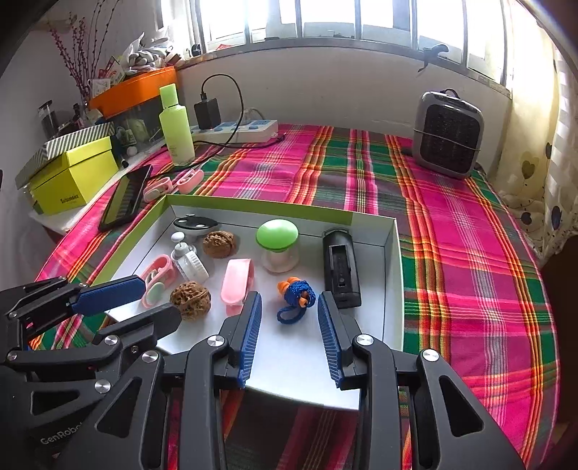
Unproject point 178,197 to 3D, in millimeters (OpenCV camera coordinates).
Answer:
(-119, -50, 221)

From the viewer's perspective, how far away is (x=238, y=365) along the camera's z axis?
0.070 metres

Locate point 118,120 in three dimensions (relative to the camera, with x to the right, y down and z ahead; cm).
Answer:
(-46.1, -33.4, 40.8)

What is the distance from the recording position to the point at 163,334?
10.3 cm

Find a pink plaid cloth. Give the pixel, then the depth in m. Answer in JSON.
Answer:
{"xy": [469, 235], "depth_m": 0.196}

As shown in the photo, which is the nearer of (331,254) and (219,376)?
(219,376)

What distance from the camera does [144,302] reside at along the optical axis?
0.499 ft

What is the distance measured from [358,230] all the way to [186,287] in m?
0.147

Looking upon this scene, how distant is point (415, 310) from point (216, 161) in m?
0.343

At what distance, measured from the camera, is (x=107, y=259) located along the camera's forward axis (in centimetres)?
21.1

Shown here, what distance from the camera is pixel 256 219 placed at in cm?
21.2

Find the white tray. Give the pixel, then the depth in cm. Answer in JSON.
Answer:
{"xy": [393, 253], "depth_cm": 15.7}

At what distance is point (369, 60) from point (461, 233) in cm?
43.5

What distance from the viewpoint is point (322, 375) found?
124mm

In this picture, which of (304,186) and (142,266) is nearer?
(142,266)

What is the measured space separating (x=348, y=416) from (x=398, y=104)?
0.580 m

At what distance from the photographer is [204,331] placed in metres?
0.150

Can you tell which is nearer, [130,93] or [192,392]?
[192,392]

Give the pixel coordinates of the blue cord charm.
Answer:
(295, 299)

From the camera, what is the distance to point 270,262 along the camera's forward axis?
0.184 metres
